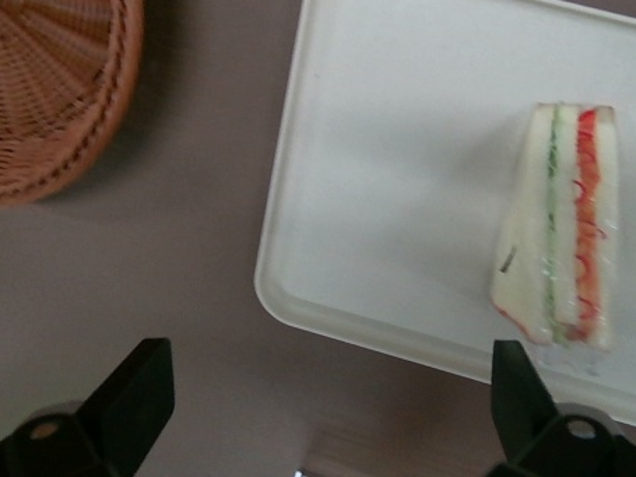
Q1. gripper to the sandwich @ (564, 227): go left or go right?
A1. right

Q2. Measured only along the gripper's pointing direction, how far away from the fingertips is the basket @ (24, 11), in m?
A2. 0.226 metres ahead.

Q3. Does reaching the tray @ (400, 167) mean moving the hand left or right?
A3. My answer: right.

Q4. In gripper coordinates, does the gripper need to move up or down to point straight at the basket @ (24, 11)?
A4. The gripper should go up.

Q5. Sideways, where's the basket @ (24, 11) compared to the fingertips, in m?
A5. Probably 0.225 metres left.

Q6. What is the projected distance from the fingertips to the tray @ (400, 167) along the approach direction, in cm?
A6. The tray @ (400, 167) is 21.2 centimetres ahead.

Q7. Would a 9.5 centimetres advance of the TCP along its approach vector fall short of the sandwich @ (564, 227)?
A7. yes

